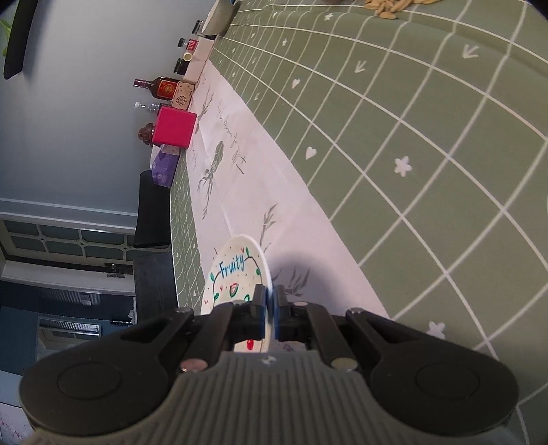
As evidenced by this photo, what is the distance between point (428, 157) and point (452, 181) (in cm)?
2.4

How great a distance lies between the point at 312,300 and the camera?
217 mm

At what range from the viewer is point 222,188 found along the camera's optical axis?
436 mm

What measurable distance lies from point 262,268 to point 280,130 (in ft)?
0.637

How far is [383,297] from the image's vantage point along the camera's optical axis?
0.156 meters

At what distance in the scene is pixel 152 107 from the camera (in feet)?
3.015

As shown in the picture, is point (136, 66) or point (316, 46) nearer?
point (316, 46)

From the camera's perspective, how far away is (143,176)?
3.340ft

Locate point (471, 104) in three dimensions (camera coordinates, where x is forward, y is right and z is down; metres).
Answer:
(0.105, 0.122, -0.076)

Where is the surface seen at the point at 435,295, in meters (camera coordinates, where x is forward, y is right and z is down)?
(0.124, 0.096, 0.039)

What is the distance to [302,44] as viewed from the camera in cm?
26.7

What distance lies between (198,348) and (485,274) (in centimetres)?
13.9

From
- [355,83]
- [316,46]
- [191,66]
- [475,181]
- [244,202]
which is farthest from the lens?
[191,66]

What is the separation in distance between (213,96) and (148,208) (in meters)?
0.528

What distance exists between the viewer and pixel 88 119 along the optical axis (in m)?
0.871

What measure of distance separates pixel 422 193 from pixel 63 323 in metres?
2.963

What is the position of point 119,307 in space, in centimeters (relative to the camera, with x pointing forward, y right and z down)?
(197.5, -137.7, 71.0)

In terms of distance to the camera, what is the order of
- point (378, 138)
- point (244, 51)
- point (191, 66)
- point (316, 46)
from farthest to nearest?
1. point (191, 66)
2. point (244, 51)
3. point (316, 46)
4. point (378, 138)

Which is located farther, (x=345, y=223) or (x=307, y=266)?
(x=307, y=266)

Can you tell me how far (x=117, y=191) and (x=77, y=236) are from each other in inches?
26.54

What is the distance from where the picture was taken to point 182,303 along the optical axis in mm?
609

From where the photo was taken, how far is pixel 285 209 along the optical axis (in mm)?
267

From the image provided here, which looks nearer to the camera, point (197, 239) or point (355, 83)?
point (355, 83)
